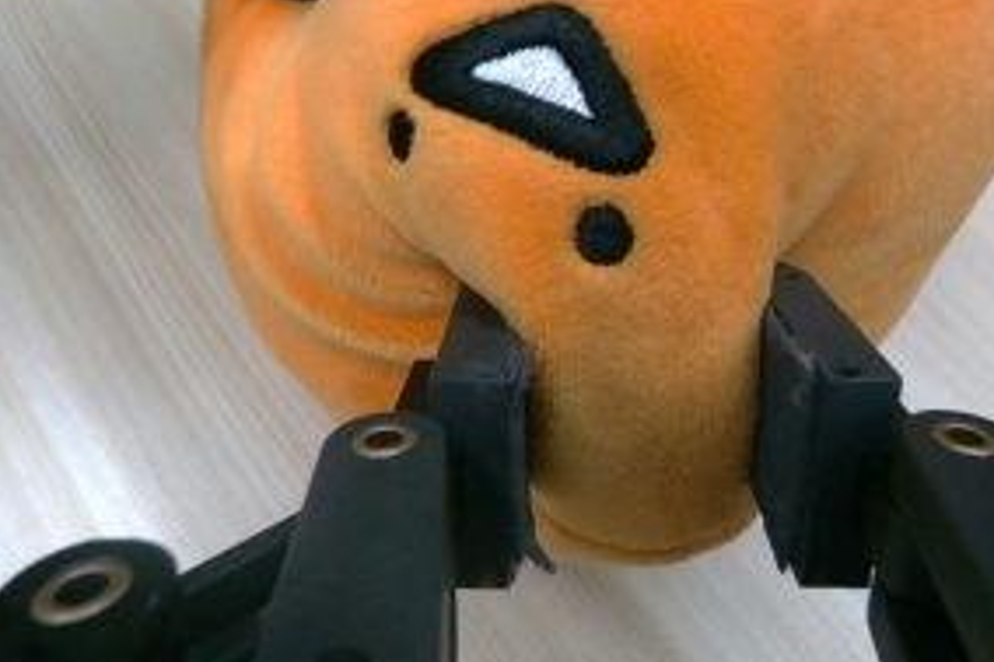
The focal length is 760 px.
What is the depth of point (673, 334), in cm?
7.9
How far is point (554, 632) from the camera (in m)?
0.160
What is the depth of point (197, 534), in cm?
16.1
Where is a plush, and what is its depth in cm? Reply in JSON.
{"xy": [652, 75], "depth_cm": 7.3}
